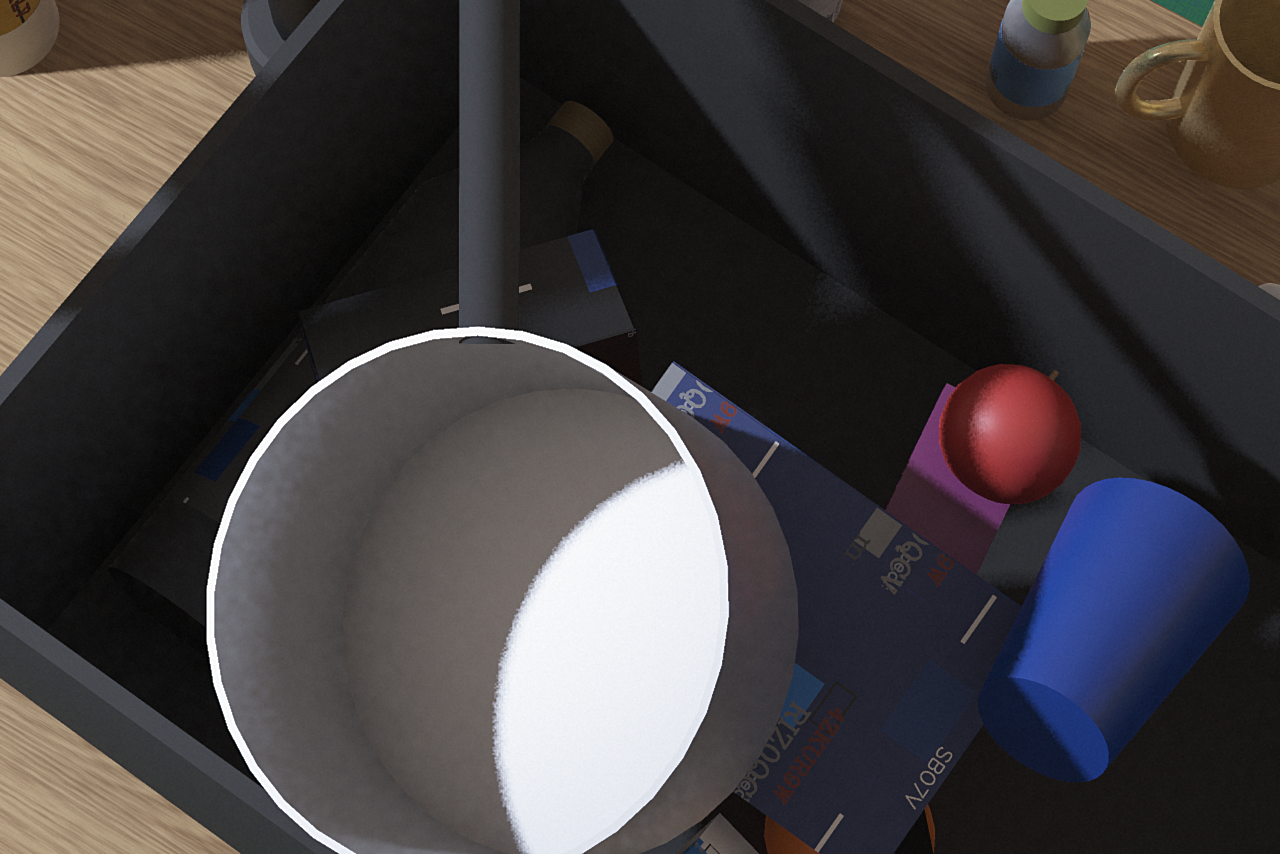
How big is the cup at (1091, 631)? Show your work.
Real size ≈ 12.1 cm
Opposite edges: (998, 744), (1198, 504)
Size in the image = √((1198 − 998)² + (744 − 504)²) = 312 px
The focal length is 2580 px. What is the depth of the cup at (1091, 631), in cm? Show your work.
Depth = focal length × real size / size in the image = 2580 × 12.1 / 312 = 100.1 cm
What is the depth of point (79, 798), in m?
1.18
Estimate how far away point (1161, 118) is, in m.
1.28
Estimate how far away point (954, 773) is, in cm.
118.7
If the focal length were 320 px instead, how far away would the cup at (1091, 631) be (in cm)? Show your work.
Depth = focal length × real size / size in the image = 320 × 12.1 / 312 = 12.4 cm
